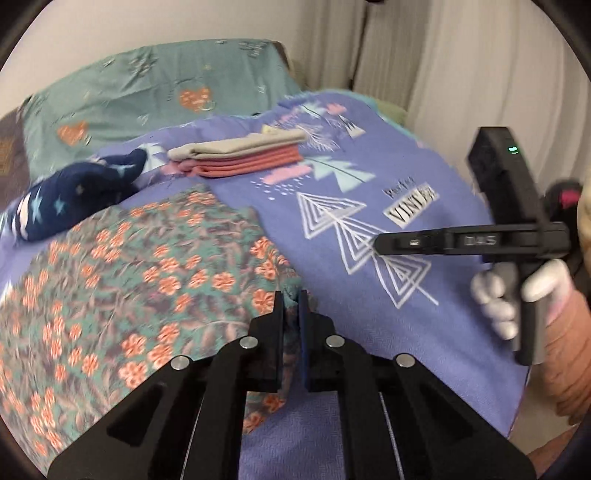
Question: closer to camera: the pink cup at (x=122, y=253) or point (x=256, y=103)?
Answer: Can't see any pink cup.

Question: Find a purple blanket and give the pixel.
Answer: (x=369, y=314)

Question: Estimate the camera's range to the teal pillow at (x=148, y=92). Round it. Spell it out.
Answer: Sixty-eight centimetres.

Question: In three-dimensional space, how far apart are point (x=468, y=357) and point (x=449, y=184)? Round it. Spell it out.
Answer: Forty-one centimetres.

